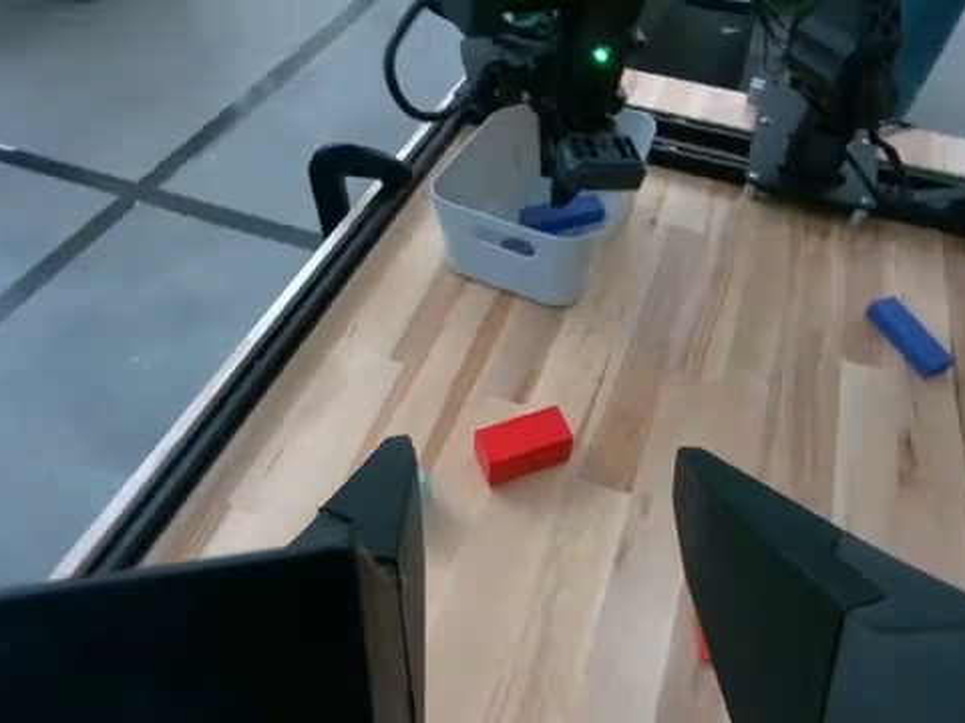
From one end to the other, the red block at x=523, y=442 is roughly 6.4 cm.
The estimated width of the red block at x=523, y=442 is 4.0 cm.
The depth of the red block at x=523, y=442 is 42.6 cm.
